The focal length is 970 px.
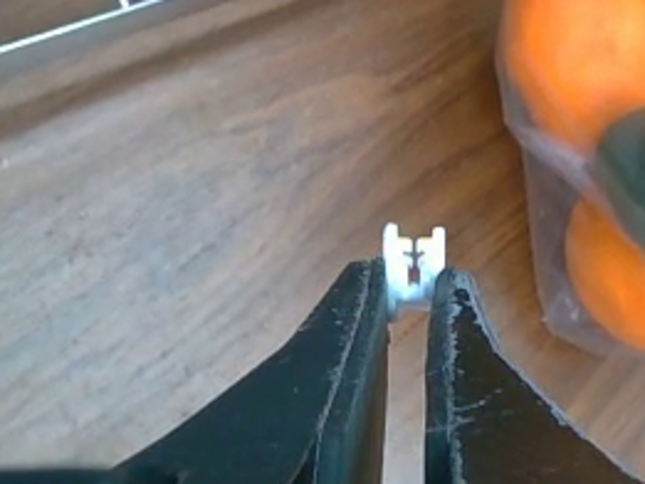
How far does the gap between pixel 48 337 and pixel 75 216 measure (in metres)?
0.035

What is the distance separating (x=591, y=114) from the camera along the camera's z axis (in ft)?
0.888

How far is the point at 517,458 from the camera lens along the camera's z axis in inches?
3.15

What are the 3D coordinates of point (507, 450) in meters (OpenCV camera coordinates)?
(0.016, 0.018, 0.082)

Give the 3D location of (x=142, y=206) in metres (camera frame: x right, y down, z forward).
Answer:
(-0.053, -0.011, 0.298)

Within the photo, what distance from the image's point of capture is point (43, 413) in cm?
27.7

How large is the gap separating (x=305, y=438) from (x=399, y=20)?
0.278m

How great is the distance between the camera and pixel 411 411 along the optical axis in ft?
1.039

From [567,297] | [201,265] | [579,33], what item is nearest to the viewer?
[579,33]

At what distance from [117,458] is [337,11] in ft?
0.532

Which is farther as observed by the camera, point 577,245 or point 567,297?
point 567,297

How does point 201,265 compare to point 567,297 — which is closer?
point 201,265

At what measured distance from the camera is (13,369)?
0.276 m

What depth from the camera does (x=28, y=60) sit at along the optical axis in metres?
0.293

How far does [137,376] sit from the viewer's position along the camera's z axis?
11.34 inches

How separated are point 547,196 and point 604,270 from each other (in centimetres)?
4.7

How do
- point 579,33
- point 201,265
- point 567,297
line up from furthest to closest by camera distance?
point 567,297, point 201,265, point 579,33

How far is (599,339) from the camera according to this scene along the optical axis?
34.7 centimetres

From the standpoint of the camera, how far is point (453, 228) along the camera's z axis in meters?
0.339

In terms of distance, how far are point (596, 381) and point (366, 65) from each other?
14.2 cm

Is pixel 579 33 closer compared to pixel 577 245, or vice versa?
pixel 579 33

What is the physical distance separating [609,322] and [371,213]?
8.6 cm

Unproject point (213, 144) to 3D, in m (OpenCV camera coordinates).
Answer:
(-0.034, -0.031, 0.310)
